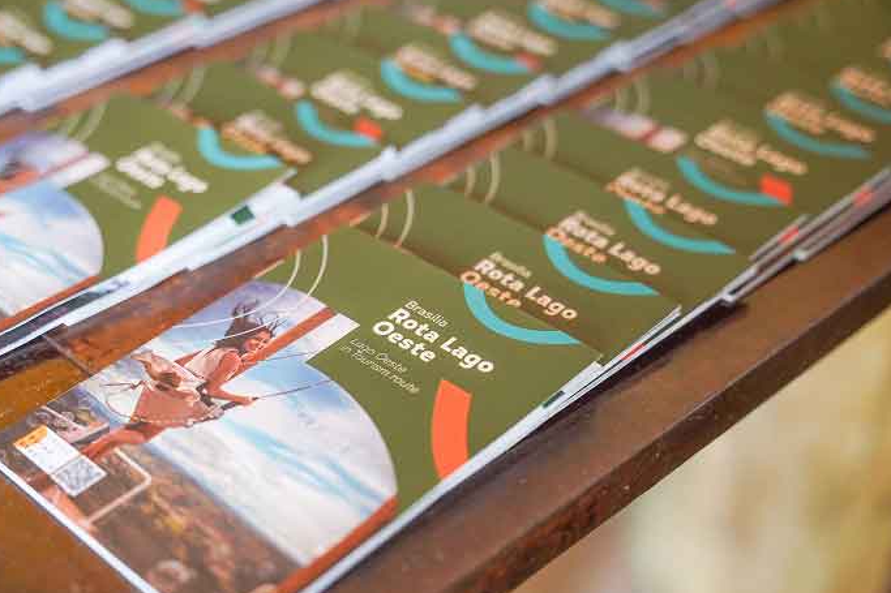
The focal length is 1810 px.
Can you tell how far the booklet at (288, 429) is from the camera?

about 608 millimetres

